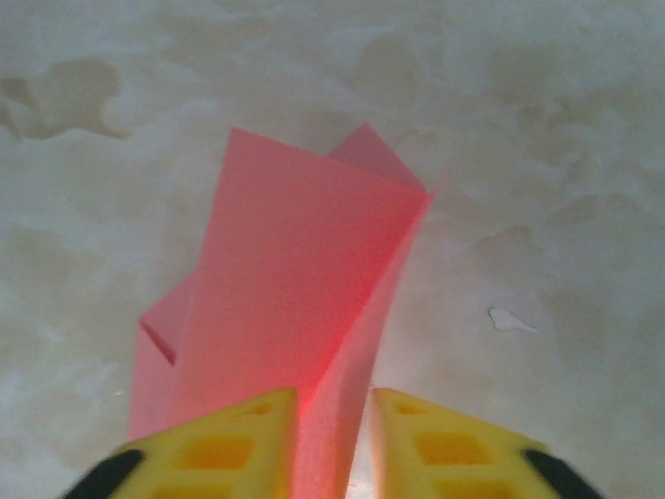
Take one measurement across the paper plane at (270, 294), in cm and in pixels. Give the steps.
Actual span ≈ 6.1 cm
Edge pixels: (193, 272), (382, 327)
Apparent span = √((382 − 193)² + (327 − 272)²) = 197 px
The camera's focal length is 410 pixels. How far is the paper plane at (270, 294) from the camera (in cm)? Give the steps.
Distance = focal length × actual span / apparent span = 410 × 6.1 / 197 = 12.7 cm
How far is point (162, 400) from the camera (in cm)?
12.5
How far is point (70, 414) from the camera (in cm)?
12.9
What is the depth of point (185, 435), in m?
0.069
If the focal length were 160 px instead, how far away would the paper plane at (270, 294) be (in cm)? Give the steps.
Distance = focal length × actual span / apparent span = 160 × 6.1 / 197 = 5.0 cm
